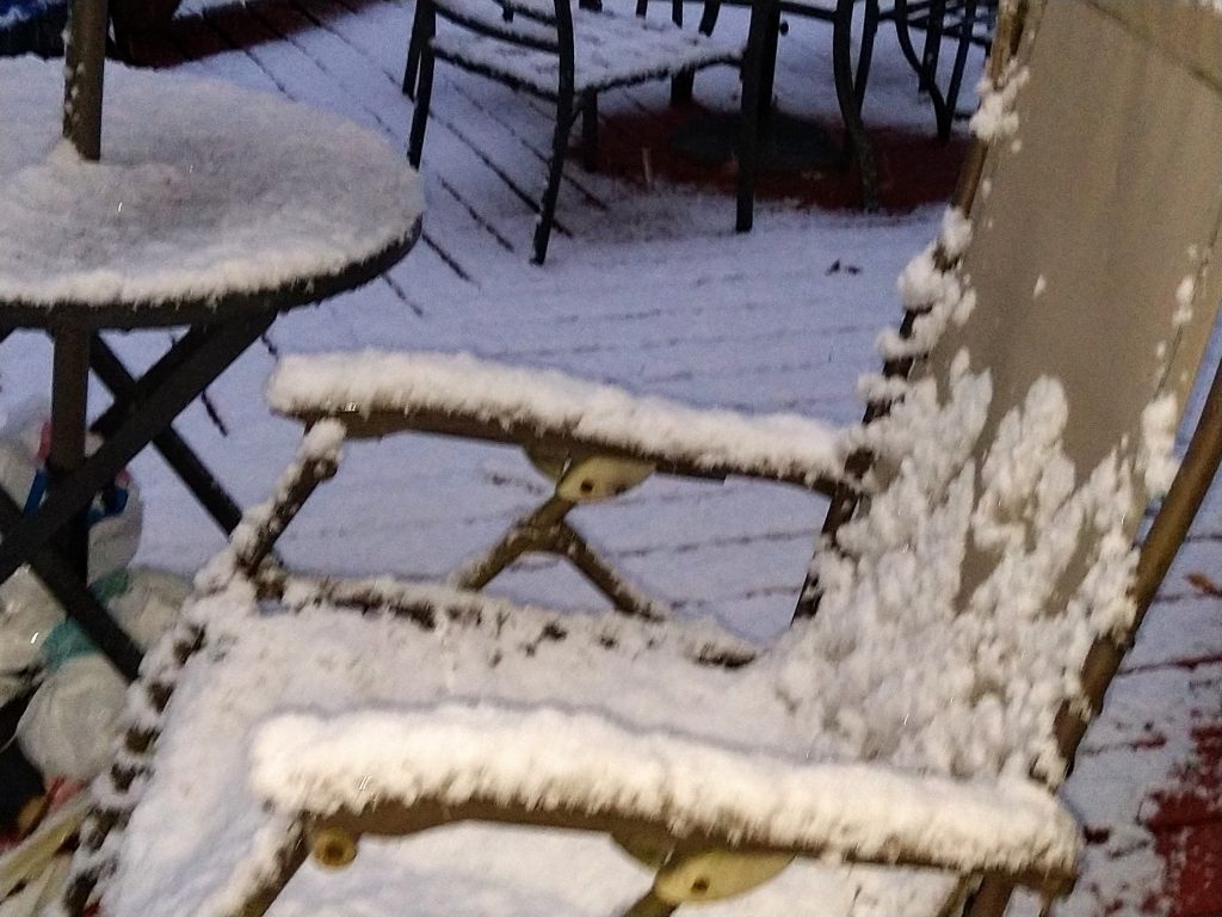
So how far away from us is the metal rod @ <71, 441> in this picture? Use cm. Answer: 246 cm
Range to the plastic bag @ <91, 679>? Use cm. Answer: 261 cm
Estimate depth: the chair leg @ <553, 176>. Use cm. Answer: 433 cm
